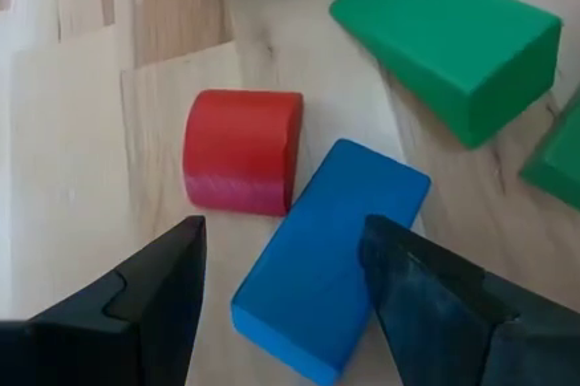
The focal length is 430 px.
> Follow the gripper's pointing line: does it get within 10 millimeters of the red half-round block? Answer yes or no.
no
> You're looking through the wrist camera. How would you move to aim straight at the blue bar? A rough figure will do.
right: 10 millimeters, down: 6 millimeters
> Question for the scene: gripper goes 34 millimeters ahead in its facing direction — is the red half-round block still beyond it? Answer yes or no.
no
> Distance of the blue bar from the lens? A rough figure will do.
112 millimeters
